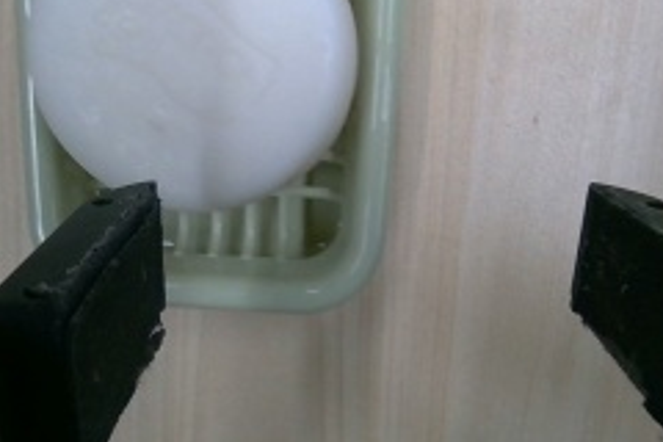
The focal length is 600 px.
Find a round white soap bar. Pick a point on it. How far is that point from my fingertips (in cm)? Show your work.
Where the fingertips would meet: at (369, 222), depth ≈ 11.4 cm
Round white soap bar: at (194, 53), depth ≈ 11.3 cm
Ahead = object depth - fingertip depth = 11.3 - 11.4 = -0.1 cm
Right of the fingertips ≈ -3.3 cm
Down from the fingertips ≈ -3.2 cm
Straight-line distance = sqrt(ahead^2 + right^2 + down^2) = sqrt((-0.1)^2 + (-3.3)^2 + (-3.2)^2) = 4.6 cm
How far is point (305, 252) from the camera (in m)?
0.158
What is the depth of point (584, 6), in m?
0.160
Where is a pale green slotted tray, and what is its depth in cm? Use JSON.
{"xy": [280, 255], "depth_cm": 15.6}
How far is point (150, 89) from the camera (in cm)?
11.4
